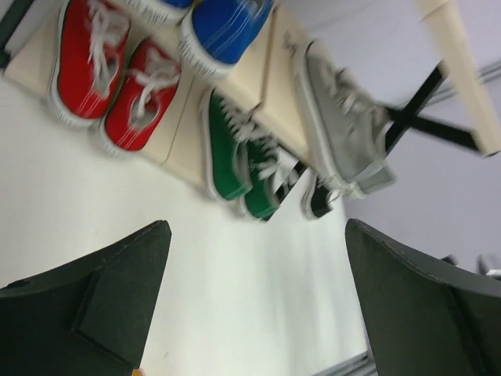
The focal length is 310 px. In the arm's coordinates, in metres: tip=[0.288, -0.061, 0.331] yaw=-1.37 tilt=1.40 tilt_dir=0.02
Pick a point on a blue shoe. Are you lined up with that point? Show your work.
Blue shoe: at (220, 29)
Where the gripper would land if it went straight down: (59, 290)
Error right in the picture ≈ 0.003 m
Error up in the picture ≈ 0.194 m
Picture right, in the arm's axes = (cos(yaw), sin(yaw)) = (cos(-1.37), sin(-1.37)) = (0.199, -0.980)
Picture up, in the arm's axes = (-sin(yaw), cos(yaw)) = (0.980, 0.199)
Move = error right * picture right + error up * picture up = 0.003 * (0.199, -0.980) + 0.194 * (0.980, 0.199) = (0.191, 0.036) m
Target = tip + move = (0.288, -0.061) + (0.191, 0.036) = (0.479, -0.025) m
Distance to move = sqrt(0.191^2 + 0.036^2) = 0.194 m
Lined up (within 0.02 m)? 0.194 >= 0.02, so no
